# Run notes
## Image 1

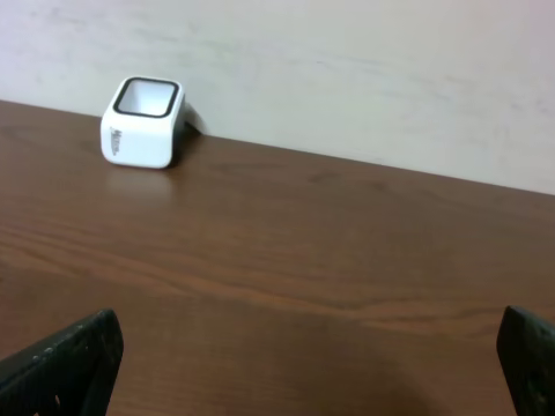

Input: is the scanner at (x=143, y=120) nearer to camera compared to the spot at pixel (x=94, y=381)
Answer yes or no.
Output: no
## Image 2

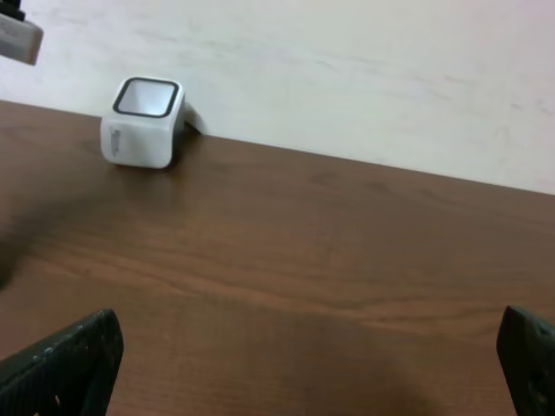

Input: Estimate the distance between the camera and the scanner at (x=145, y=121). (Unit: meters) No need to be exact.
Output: That's 0.47 m.
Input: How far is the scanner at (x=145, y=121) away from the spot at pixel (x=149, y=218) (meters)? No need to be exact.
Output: Around 0.14 m.
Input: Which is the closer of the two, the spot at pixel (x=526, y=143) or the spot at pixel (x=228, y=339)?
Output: It looks like the spot at pixel (x=228, y=339) is nearer.
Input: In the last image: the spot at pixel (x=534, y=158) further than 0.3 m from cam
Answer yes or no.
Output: yes
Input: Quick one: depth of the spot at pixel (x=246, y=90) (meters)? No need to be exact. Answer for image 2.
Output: Maybe 0.58 m.
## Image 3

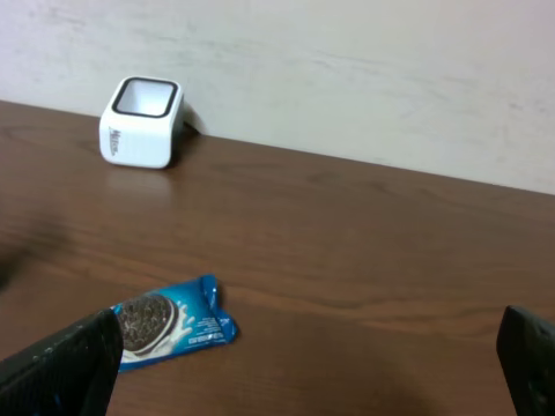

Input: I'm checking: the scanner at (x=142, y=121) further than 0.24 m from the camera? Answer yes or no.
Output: yes
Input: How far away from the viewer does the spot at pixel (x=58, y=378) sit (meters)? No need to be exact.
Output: Its depth is about 0.07 m.
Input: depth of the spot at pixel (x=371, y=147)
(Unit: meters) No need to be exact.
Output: The spot at pixel (x=371, y=147) sits about 0.59 m away.
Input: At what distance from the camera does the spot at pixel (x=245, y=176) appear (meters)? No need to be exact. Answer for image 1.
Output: About 0.52 m.
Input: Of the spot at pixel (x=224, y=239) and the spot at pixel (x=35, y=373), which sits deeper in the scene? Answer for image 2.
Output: That's the spot at pixel (x=224, y=239).
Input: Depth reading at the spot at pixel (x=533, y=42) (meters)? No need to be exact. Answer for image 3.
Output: 0.49 m from the camera.
